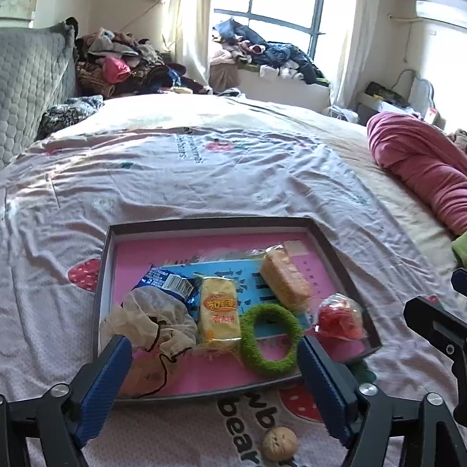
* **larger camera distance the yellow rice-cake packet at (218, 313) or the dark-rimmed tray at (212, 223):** the dark-rimmed tray
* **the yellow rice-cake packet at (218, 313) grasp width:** 3.9cm
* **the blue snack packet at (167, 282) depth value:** 27.2cm
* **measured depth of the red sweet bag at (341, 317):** 22.7cm
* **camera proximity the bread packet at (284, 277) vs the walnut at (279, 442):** the walnut
